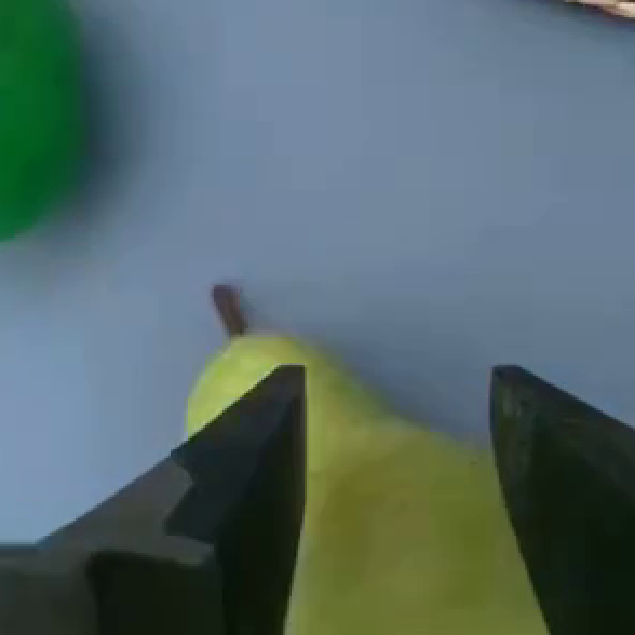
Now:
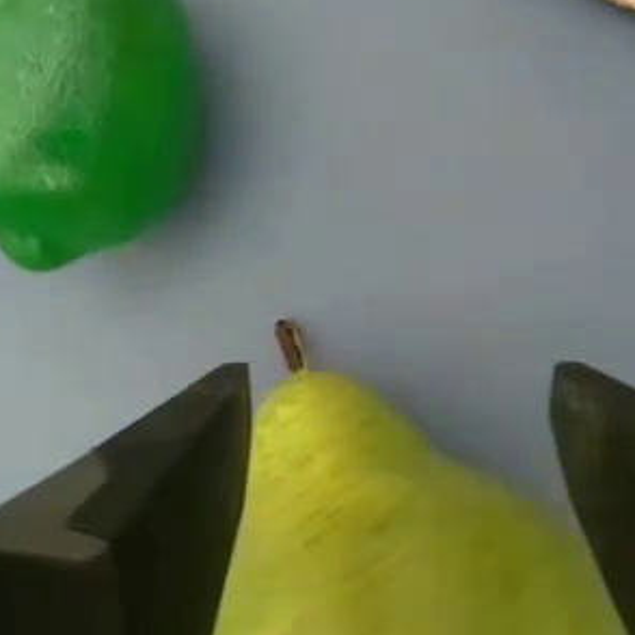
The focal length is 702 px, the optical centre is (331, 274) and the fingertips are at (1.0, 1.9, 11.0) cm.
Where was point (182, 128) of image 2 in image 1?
[67, 113]
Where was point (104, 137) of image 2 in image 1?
out of view
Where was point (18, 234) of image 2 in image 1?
out of view
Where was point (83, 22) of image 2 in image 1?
out of view
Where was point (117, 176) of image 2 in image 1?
[0, 165]
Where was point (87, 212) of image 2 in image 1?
out of view
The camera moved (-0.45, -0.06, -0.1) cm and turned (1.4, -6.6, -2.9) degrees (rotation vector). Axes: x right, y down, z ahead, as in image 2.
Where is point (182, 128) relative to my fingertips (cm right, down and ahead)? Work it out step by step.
In image 1: (67, 113)
Lens distortion: small, but the shift is too small to rely on once the turn is undone
Depth by eye ≈ 17.3 cm
Right of the camera = (x - centre x) * depth / focal length = (182 - 331) * 17.3 / 702 = -3.7 cm
Down from the camera = (y - centre y) * depth / focal length = (128 - 274) * 17.3 / 702 = -3.6 cm
Offset = (right, down, depth) - fingertips = (-3.7, -3.6, 17.3) - (1.0, 1.9, 11.0) = (-4.7, -5.5, 6.3) cm
Between the fingers? no
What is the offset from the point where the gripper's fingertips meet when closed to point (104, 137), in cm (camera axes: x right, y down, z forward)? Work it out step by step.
In image 1: out of view, so can't triangulate
Depth by eye ≈ 15.8 cm
Right of the camera = (x - centre x) * depth / focal length = (104 - 331) * 15.8 / 702 = -5.1 cm
Down from the camera = (y - centre y) * depth / focal length = (137 - 274) * 15.8 / 702 = -3.1 cm
Offset = (right, down, depth) - fingertips = (-5.1, -3.1, 15.8) - (1.0, 1.9, 11.0) = (-6.1, -5.0, 4.8) cm
Between the fingers? no
